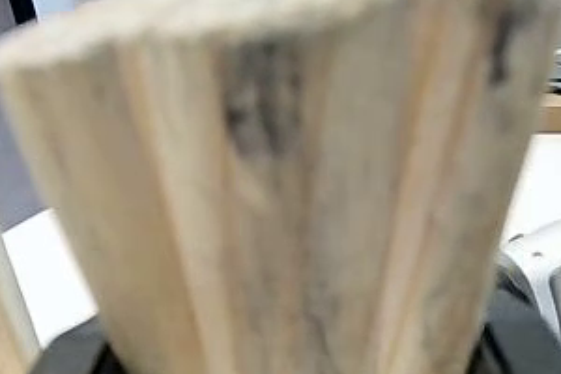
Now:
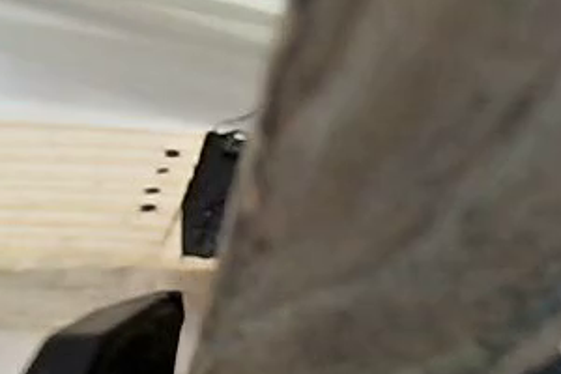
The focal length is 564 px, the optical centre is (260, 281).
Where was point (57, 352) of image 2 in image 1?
on the gripper
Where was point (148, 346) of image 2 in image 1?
on the gripper
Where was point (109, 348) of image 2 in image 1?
on the gripper
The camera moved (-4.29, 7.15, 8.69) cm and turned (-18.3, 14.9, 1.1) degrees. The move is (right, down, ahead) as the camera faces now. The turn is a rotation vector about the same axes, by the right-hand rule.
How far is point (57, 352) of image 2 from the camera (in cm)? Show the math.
Same point in image 1: it moves with the camera, so can't triangulate
Estimated depth ≈ 6.7 cm
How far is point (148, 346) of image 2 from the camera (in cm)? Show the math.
Same point in image 1: it moves with the camera, so can't triangulate
Estimated depth ≈ 7.3 cm
